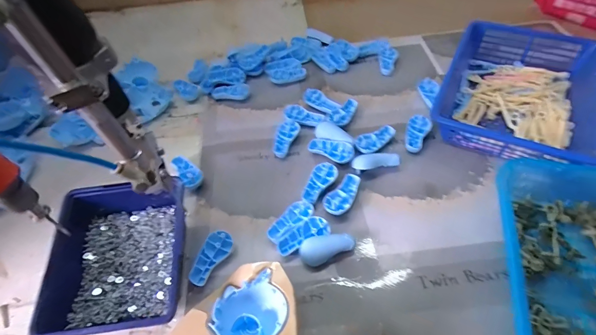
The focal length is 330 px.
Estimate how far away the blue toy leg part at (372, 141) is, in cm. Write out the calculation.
Endpoints: (355, 147), (395, 132)
Physical size ≈ 6.7 cm
Size in the image = √((395 − 355)² + (147 − 132)²) = 43 px
Depth = focal length × physical size / size in the image = 330 × 6.7 / 43 = 51.4 cm
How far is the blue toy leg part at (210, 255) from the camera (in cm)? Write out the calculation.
Endpoints: (226, 231), (196, 286)
Physical size ≈ 7.6 cm
Size in the image = √((226 − 196)² + (286 − 231)²) = 63 px
Depth = focal length × physical size / size in the image = 330 × 7.6 / 63 = 39.8 cm
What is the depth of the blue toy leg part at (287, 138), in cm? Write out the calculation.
Endpoints: (294, 120), (274, 155)
Physical size ≈ 6.3 cm
Size in the image = √((294 − 274)² + (155 − 120)²) = 40 px
Depth = focal length × physical size / size in the image = 330 × 6.3 / 40 = 52.0 cm
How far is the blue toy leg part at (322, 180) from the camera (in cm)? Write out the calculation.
Endpoints: (331, 163), (306, 201)
Physical size ≈ 6.5 cm
Size in the image = √((331 − 306)² + (201 − 163)²) = 45 px
Depth = focal length × physical size / size in the image = 330 × 6.5 / 45 = 47.7 cm
